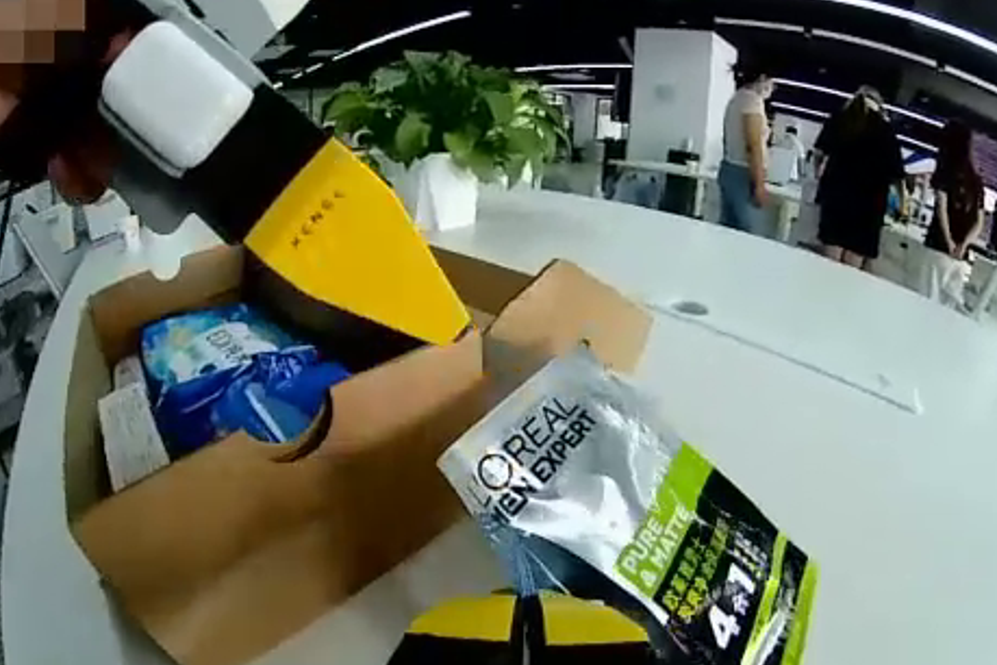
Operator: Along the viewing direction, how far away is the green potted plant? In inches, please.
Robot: Approximately 23.3 in.
